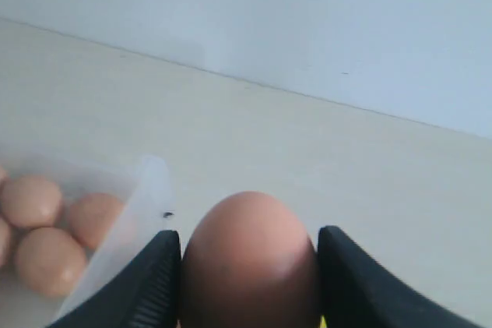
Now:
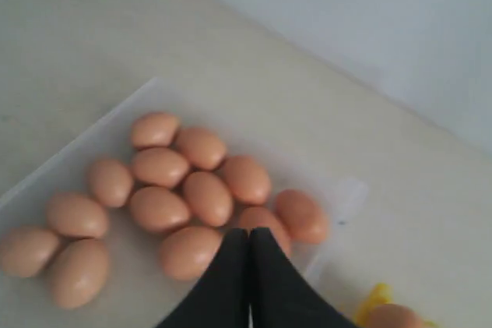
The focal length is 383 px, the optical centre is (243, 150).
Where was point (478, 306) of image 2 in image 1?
hidden
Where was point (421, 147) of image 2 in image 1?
[248, 113]
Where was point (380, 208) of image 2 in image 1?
[212, 186]
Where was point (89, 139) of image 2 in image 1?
out of view
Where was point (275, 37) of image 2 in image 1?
[78, 48]
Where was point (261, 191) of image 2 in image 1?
[50, 208]
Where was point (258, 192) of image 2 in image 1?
[44, 211]
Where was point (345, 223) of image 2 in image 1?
[174, 214]
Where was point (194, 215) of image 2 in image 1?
out of view
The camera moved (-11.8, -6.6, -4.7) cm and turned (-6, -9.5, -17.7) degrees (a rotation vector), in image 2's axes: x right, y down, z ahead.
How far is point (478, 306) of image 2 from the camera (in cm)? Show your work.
Same point in image 1: hidden, so can't triangulate
Depth by eye ≈ 36.0 cm
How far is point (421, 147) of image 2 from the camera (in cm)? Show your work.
Same point in image 1: (248, 113)
Lens distortion: small
With the camera's turn undone = (248, 113) rotated by (6, 9.5, 17.7) degrees = (330, 85)
Parallax in x = 330 - 421 = -91 px
Pixels from centre = 330 - 243 = 87 px
Depth = (focal length * move right - pixels from centre * move ahead) / parallax = (383 * (-11.8) - 87 * (-4.7)) / (-91) = (-4519.4 - (-408.9)) / (-91) = -4110.5 / (-91) = 45.2 cm
